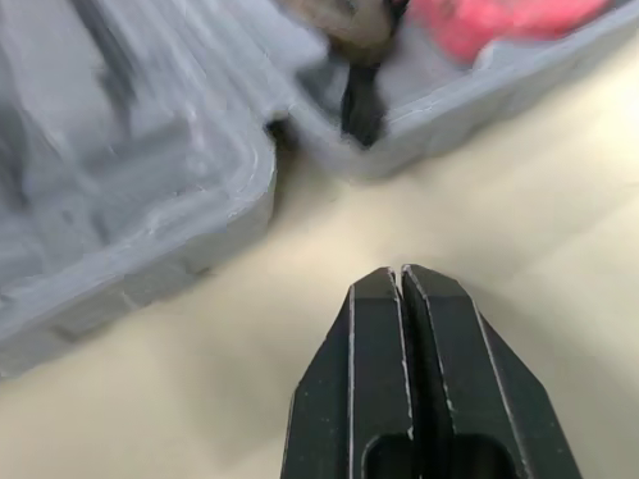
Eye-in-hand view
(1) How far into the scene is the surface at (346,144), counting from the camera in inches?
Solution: around 4in
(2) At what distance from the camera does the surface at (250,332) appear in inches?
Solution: around 4in
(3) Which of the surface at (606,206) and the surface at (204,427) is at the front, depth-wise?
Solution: the surface at (204,427)
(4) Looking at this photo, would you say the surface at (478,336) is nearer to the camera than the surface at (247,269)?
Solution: yes
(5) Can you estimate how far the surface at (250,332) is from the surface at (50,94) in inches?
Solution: around 3in
